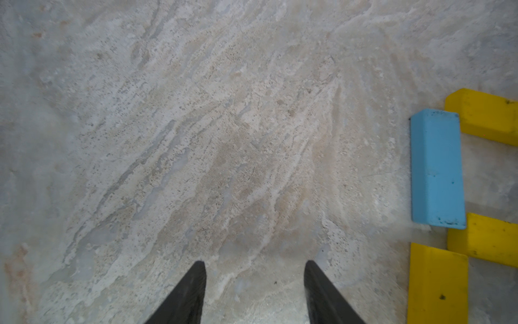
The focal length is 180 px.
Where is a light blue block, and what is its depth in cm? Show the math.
Pixel: (438, 189)
Edge pixels: (436, 110), (439, 226)
Span in the image = sqrt((439 - 436)**2 + (226 - 110)**2) = 116 px
Physical span ~ 8.6 cm
Depth = focal length * physical span / span in the image = 180 * 8.6 / 116 = 13.3 cm
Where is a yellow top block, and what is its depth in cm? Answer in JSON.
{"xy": [438, 287], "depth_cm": 12.7}
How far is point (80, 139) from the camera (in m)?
0.155
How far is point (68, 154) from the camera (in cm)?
15.3
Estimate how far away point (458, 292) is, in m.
0.126
